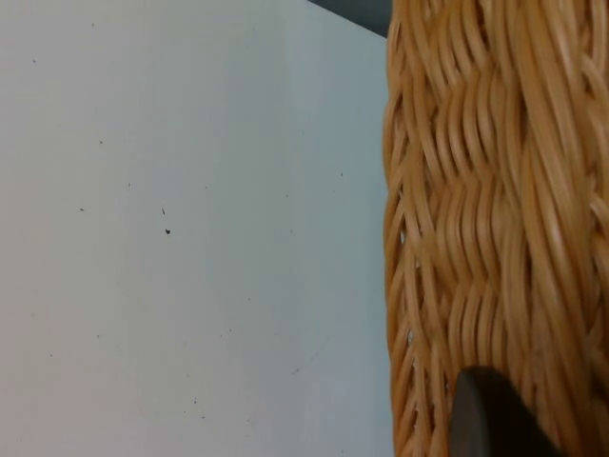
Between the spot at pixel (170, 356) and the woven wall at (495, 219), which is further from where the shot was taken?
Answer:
The spot at pixel (170, 356) is further.
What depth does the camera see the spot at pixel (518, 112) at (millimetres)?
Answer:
Depth: 104 millimetres.
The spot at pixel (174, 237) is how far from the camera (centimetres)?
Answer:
The spot at pixel (174, 237) sits about 30.4 centimetres away.
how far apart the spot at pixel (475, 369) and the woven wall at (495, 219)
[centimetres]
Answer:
It's about 2.9 centimetres.
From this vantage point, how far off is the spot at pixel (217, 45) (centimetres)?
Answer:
35.3 centimetres, roughly.
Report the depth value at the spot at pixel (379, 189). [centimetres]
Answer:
Looks like 42.7 centimetres.
